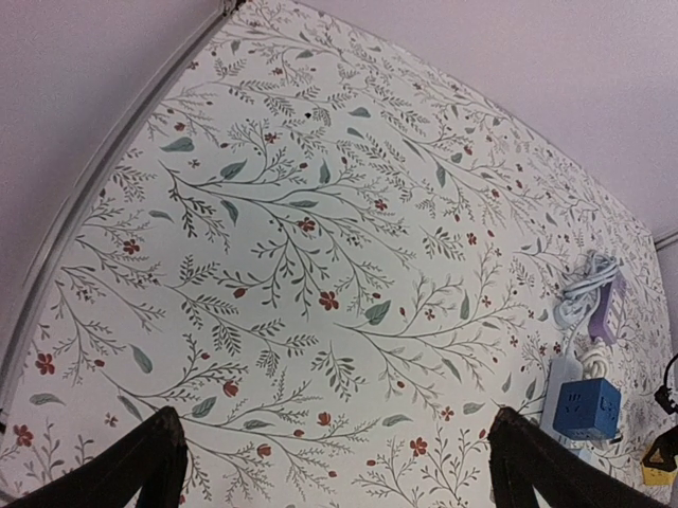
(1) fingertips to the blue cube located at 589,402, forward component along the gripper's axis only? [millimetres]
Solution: About 142 mm.
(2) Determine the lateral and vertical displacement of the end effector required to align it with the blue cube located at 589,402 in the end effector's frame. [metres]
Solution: Move 0.274 m to the right and 0.192 m down.
